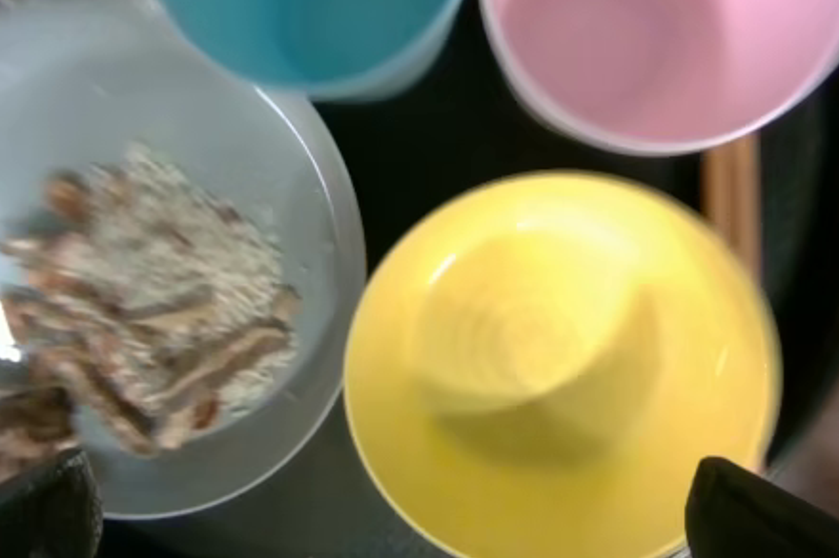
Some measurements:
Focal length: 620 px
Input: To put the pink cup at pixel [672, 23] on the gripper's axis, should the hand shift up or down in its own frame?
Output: To aim directly at the pink cup at pixel [672, 23], the end effector must shift, in its own frame, up.
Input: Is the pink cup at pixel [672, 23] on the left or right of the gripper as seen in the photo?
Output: Right!
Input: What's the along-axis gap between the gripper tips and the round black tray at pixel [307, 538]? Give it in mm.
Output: 104 mm ahead.
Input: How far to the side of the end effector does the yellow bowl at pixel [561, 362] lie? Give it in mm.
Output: 62 mm right, approximately.
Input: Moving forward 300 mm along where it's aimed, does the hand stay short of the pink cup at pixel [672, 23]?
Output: no
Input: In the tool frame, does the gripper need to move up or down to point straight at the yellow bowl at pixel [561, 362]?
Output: In the end effector's frame, the vertical direction toward the yellow bowl at pixel [561, 362] is down.
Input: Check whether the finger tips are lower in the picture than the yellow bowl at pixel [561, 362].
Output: Yes.
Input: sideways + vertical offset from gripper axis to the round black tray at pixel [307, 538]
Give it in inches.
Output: It's 1.3 in left and 5.1 in down in the gripper's frame.
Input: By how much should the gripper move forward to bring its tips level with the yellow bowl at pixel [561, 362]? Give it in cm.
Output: 11.7 cm more.
